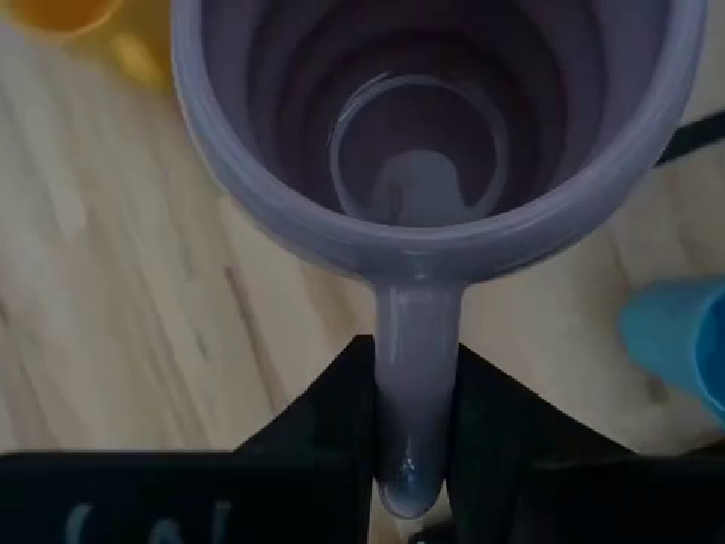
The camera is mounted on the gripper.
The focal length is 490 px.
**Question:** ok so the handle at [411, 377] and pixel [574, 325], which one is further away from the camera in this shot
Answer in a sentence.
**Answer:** Depth comparison of the handle at [411, 377] and pixel [574, 325]: the farther is pixel [574, 325].

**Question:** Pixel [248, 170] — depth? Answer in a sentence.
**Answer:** The estimated depth of pixel [248, 170] from the camera is 8.0 cm.

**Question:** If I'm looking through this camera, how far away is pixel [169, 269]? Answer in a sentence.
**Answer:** From where the picture was taken, pixel [169, 269] is about 37.0 cm away.

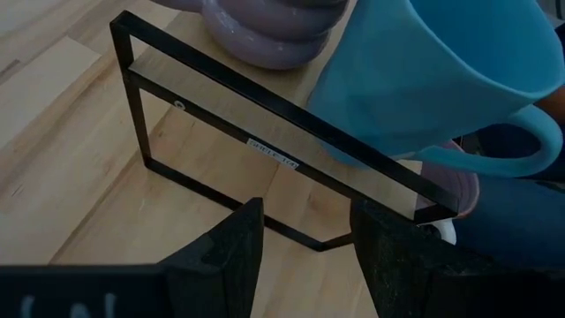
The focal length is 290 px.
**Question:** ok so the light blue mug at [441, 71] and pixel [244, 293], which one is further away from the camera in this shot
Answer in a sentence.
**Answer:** Depth comparison of the light blue mug at [441, 71] and pixel [244, 293]: the farther is the light blue mug at [441, 71].

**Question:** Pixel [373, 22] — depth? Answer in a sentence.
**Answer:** The estimated depth of pixel [373, 22] from the camera is 11.2 cm.

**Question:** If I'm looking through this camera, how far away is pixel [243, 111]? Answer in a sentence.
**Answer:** From where the picture was taken, pixel [243, 111] is about 17.0 cm away.

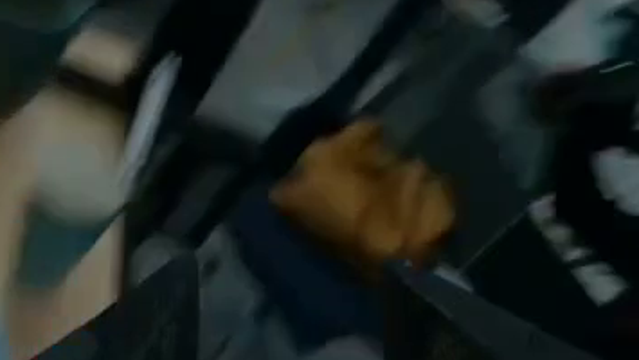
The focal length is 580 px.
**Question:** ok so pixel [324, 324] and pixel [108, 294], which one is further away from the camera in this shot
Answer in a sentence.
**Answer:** Depth comparison of pixel [324, 324] and pixel [108, 294]: the farther is pixel [324, 324].

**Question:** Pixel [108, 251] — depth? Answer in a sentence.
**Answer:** The estimated depth of pixel [108, 251] from the camera is 59.8 cm.

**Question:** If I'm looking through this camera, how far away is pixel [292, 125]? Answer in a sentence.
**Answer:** From where the picture was taken, pixel [292, 125] is about 87.5 cm away.

